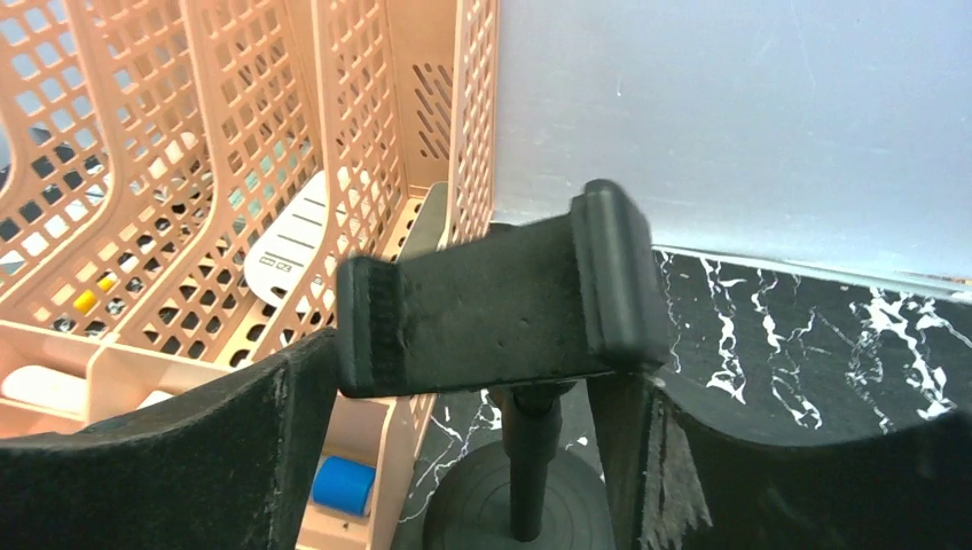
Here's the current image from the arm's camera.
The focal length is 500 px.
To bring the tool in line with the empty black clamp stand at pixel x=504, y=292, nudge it right.
